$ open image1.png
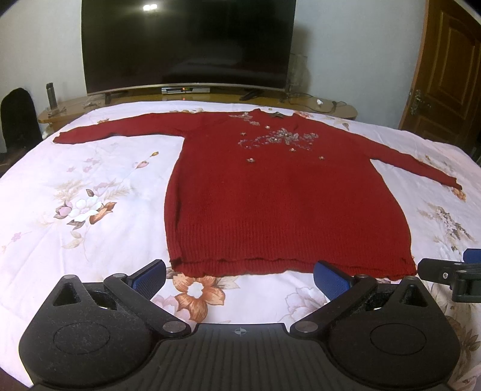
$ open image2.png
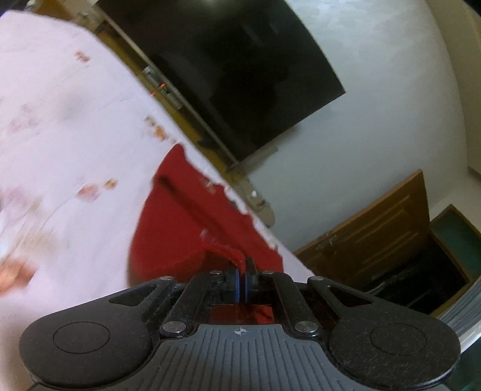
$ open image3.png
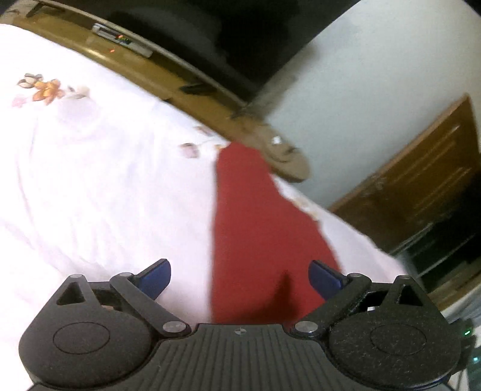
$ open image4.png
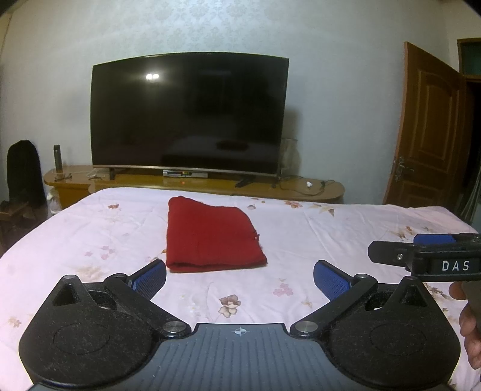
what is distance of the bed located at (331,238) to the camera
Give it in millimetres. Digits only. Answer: 660
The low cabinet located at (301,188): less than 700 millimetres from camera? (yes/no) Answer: No.
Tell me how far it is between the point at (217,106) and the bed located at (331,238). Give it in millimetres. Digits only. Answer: 908
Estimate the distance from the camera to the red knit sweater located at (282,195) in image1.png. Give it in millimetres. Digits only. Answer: 358
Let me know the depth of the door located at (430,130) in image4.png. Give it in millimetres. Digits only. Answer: 1262
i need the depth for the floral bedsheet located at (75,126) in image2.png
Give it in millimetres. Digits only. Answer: 206
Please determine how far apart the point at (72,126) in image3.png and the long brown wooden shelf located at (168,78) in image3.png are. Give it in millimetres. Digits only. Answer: 580
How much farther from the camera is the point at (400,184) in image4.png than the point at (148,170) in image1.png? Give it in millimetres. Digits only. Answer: 1077
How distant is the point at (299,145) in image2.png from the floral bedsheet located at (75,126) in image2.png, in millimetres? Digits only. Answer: 1371
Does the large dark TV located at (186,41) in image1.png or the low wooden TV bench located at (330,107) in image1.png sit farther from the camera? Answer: low wooden TV bench
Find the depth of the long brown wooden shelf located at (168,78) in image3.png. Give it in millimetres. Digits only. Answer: 624
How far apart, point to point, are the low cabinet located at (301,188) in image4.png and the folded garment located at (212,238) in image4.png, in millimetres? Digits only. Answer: 931
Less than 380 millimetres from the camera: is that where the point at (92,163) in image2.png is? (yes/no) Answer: Yes.
